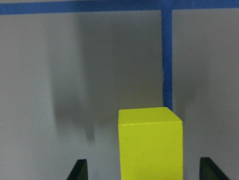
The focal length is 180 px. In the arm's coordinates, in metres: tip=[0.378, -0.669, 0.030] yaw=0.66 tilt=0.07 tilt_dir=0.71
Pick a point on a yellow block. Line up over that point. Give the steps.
Yellow block: pixel (151, 147)
Going straight down, the gripper lands at: (142, 162)
Error right in the image: about 0.005 m
Error up in the image: about 0.020 m
Image right, in the arm's axes = (cos(yaw), sin(yaw)) = (cos(0.66), sin(0.66)) = (0.790, 0.613)
Image up, in the arm's axes = (-sin(yaw), cos(yaw)) = (-0.613, 0.790)
Move = error right * image right + error up * image up = 0.005 * (0.790, 0.613) + 0.020 * (-0.613, 0.790) = (-0.008, 0.019) m
Target = tip + move = (0.378, -0.669) + (-0.008, 0.019) = (0.370, -0.650) m
Distance to move = sqrt((-0.008)^2 + 0.019^2) = 0.021 m
Already lined up (within 0.02 m)? 0.021 >= 0.02, so no
